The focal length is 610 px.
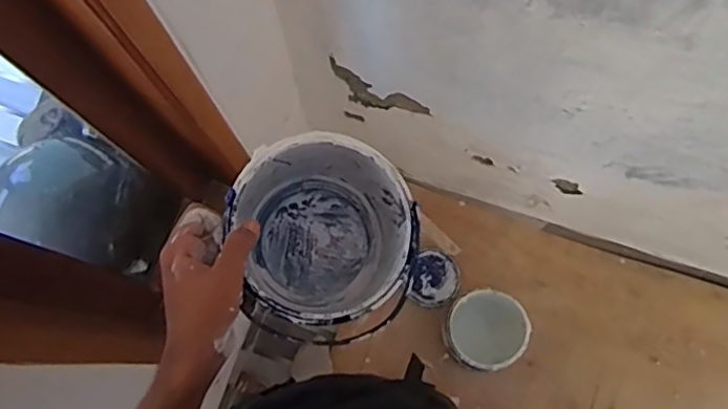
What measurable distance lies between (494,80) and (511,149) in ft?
0.94

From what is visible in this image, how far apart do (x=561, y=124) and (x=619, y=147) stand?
0.13 m

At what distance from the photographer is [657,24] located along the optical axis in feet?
2.47

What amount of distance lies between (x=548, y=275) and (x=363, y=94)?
0.77 meters

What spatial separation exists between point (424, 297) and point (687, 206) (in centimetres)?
71.9

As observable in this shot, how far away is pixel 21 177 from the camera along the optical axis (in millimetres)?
950

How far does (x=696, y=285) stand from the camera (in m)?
1.64

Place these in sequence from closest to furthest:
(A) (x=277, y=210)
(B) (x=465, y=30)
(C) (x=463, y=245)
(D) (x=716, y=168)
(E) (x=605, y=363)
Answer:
(A) (x=277, y=210)
(B) (x=465, y=30)
(D) (x=716, y=168)
(E) (x=605, y=363)
(C) (x=463, y=245)

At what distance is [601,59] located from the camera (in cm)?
86.8

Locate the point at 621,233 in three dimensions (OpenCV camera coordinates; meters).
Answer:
(0.640, 0.072, 1.515)

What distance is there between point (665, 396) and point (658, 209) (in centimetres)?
68.9

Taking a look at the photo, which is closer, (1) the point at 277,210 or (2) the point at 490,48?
(1) the point at 277,210

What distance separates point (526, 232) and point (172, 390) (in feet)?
4.55

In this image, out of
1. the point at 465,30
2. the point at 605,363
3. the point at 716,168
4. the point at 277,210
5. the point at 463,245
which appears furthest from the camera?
the point at 463,245

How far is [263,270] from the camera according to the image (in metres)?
0.66

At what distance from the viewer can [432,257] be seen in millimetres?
1708

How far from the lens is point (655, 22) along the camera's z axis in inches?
29.40

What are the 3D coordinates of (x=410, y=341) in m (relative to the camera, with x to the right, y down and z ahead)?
(0.130, 0.381, 1.698)

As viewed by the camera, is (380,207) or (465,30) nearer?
(380,207)

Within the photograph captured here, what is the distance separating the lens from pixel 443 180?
5.665ft

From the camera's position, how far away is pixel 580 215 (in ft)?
4.93

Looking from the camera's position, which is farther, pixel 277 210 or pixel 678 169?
pixel 678 169

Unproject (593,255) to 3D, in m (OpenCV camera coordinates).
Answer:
(0.673, 0.149, 1.790)
